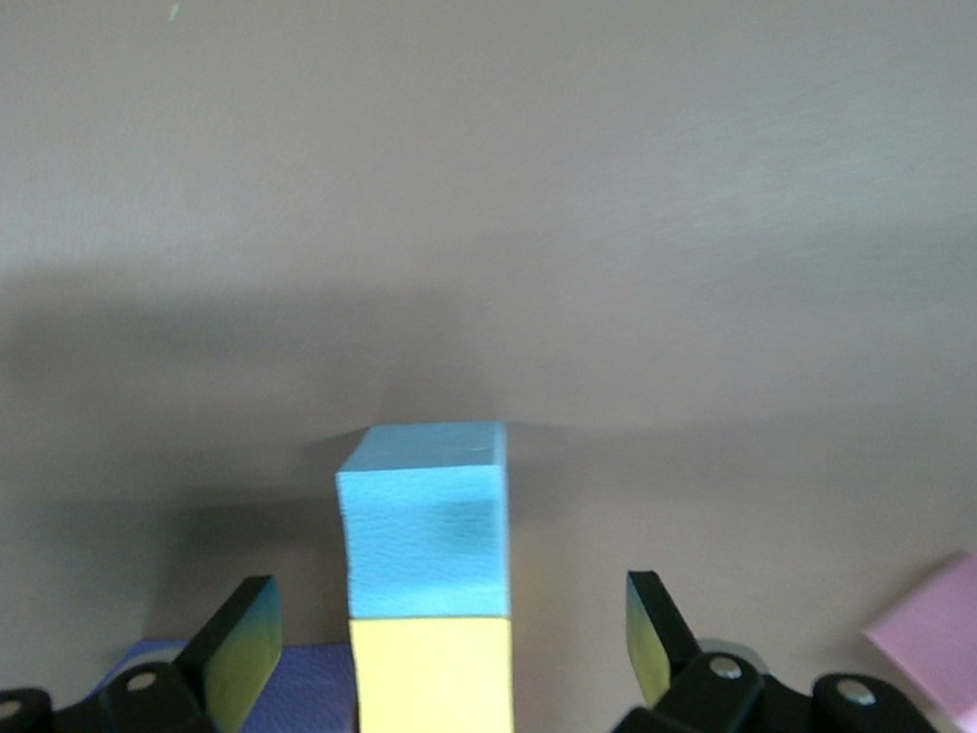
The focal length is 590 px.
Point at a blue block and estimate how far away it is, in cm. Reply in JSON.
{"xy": [422, 487], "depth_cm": 21.1}
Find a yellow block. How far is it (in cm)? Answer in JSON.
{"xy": [432, 675], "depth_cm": 22.5}
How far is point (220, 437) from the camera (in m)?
0.273
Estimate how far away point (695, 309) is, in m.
0.258
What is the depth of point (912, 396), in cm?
26.3
